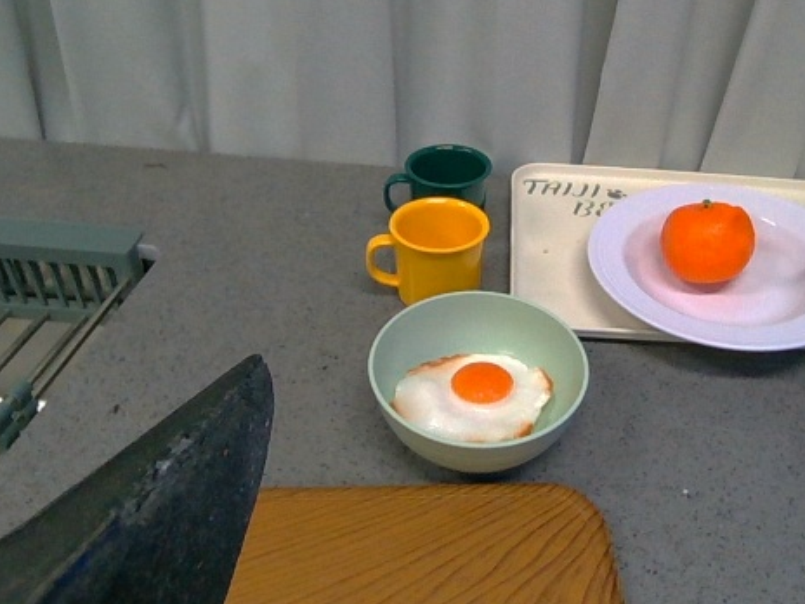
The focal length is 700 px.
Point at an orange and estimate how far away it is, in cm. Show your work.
Location: (706, 240)
Edges: (664, 253), (753, 231)
Apparent size = √((753 − 664)² + (253 − 231)²) = 92 px
True size ≈ 7.2 cm
Distance = focal length × true size ÷ apparent size = 700 × 7.2 ÷ 92 = 54.8 cm
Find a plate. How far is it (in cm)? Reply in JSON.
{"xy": [795, 297], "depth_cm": 58.1}
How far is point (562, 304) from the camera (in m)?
0.57
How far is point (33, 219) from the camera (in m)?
0.65
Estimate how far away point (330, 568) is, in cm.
35.1
